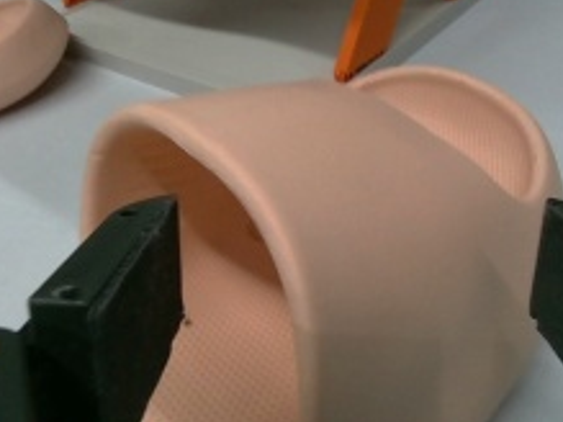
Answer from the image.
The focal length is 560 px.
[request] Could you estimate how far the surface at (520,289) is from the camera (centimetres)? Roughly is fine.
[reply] 12
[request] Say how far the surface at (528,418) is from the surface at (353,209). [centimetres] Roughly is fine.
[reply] 8
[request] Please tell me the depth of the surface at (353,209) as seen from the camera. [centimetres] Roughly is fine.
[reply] 11
